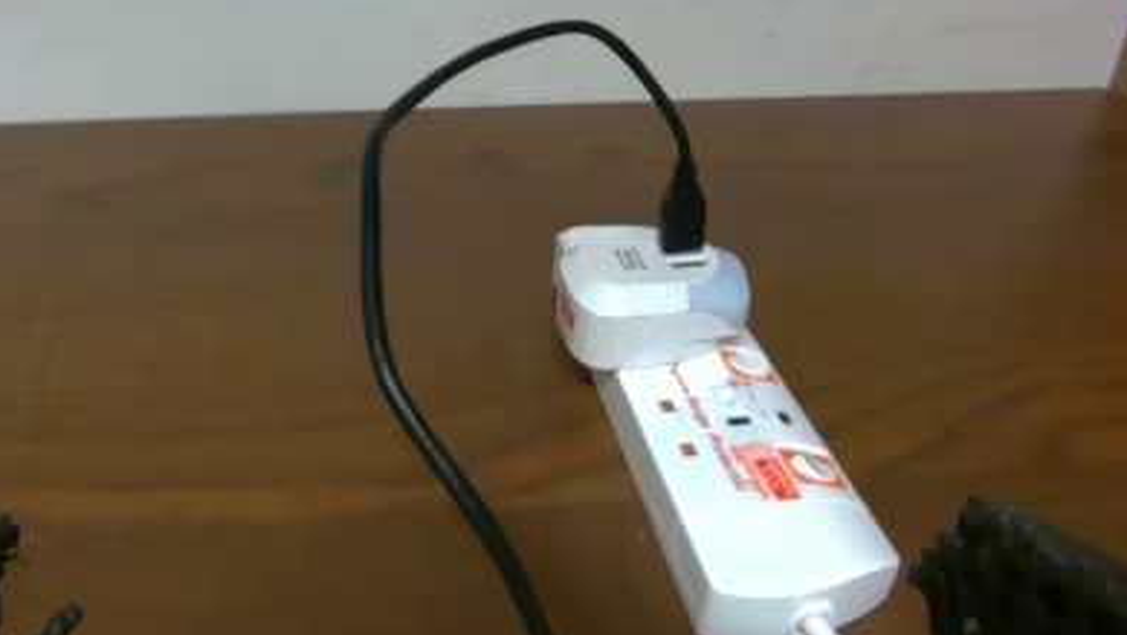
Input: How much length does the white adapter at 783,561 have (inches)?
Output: 6.0 inches.
